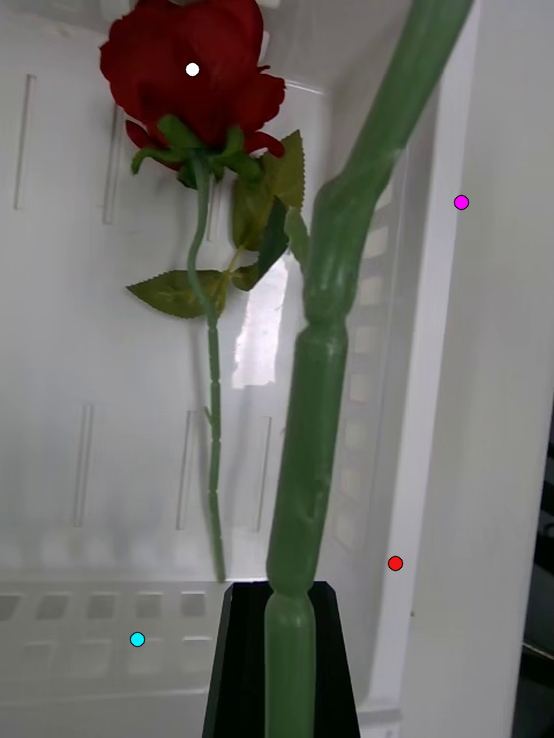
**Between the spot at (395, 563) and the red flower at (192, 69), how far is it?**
As the crow flies, the red flower at (192, 69) to the spot at (395, 563) is 9.3 inches.

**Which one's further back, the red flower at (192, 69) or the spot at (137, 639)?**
Between the red flower at (192, 69) and the spot at (137, 639), the greater distance from the camera belongs to the spot at (137, 639).

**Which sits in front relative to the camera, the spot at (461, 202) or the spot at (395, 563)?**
Between the spot at (461, 202) and the spot at (395, 563), the one that comes first in depth is the spot at (395, 563).

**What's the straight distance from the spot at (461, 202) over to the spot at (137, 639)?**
distance from the spot at (461, 202) to the spot at (137, 639) is roughly 13.4 inches

